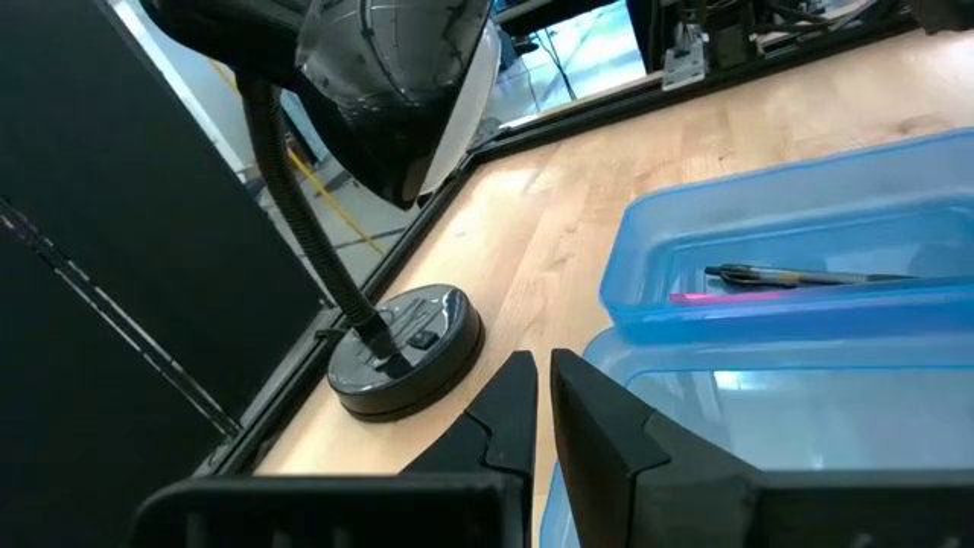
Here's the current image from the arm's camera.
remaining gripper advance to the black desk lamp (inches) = 6.2
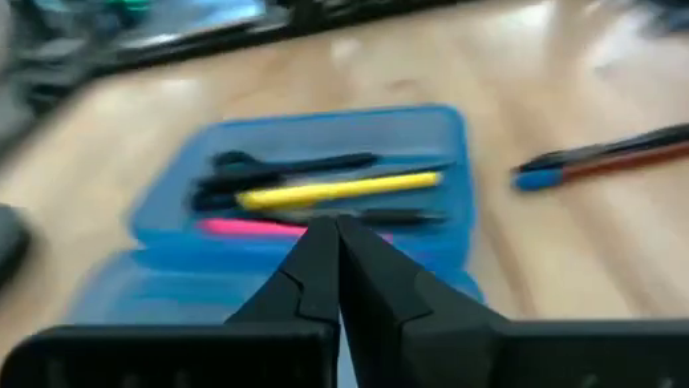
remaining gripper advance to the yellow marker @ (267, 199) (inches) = 7.3
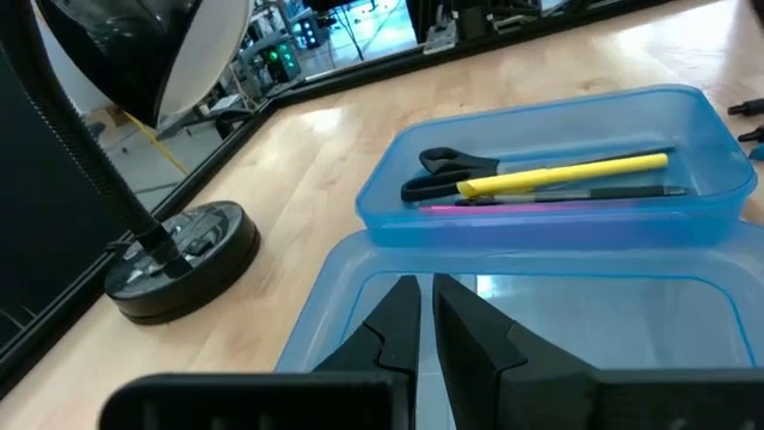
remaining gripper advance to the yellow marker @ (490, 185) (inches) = 7.4
